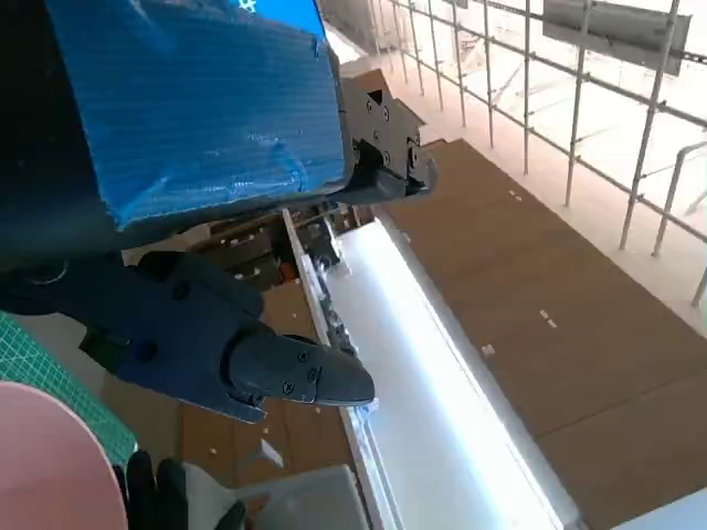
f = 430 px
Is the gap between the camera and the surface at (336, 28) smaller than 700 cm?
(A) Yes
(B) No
A

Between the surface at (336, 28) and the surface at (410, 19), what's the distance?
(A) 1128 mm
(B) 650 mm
A

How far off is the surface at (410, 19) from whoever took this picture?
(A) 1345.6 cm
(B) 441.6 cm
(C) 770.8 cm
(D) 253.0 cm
B

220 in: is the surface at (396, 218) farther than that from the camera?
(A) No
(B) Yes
A

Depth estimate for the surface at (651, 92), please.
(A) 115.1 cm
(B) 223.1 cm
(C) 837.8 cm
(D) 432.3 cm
B

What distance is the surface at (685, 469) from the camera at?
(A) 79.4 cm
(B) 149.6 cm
B

